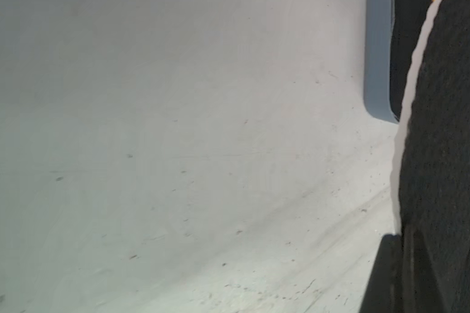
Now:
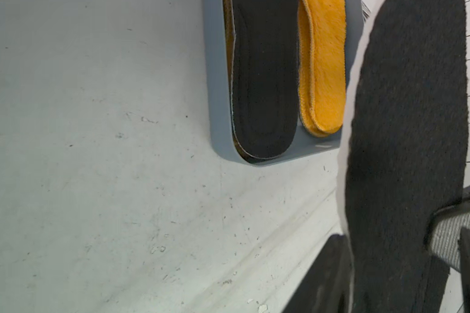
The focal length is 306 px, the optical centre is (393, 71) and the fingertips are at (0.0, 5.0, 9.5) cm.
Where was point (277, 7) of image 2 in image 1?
[418, 0]
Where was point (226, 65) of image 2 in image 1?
[389, 42]
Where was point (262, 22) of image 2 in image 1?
[408, 11]
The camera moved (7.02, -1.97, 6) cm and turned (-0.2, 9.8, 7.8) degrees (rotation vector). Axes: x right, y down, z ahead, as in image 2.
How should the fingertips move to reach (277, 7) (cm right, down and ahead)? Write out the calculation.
Match in image 1: (418, 0)
Lens distortion: small
Corrected for the turn = (418, 0) rotated by (0.2, -9.8, -7.8) degrees = (356, -1)
Disparity in x = 356 − 277 = 79 px
Pixels from centre = 356 − 393 = -37 px
Depth = (focal length × move right − pixels from centre × move ahead) ÷ disparity = (306 × 7.02 − (-37) × 6) ÷ 79 = (2148.12 − (-222)) ÷ 79 = 2370.12 ÷ 79 = 30.0 cm
Right of the camera ≈ -11.4 cm
Down from the camera ≈ -5.9 cm
From the fingertips = (right, down, depth) − fingertips = (-11.4, -5.9, 30.0) − (0.0, 5.0, 9.5) = (-11.4, -10.9, 20.5) cm
If I closed now, would that point be between the fingertips? no
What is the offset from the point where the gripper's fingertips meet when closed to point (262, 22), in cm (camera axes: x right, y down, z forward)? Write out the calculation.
Match in image 1: (408, 11)
Lens distortion: small
Corrected for the turn = (408, 11) rotated by (0.2, -9.8, -7.8) degrees = (347, 11)
Disparity in x = 347 − 262 = 85 px
Pixels from centre = 347 − 393 = -46 px
Depth = (focal length × move right − pixels from centre × move ahead) ÷ disparity = (306 × 7.02 − (-46) × 6) ÷ 85 = (2148.12 − (-276)) ÷ 85 = 2424.12 ÷ 85 = 28.5 cm
Right of the camera ≈ -12.3 cm
Down from the camera ≈ -4.3 cm
From the fingertips = (right, down, depth) − fingertips = (-12.3, -4.3, 28.5) − (0.0, 5.0, 9.5) = (-12.3, -9.3, 19.0) cm
If I closed now, would that point be between the fingertips? no
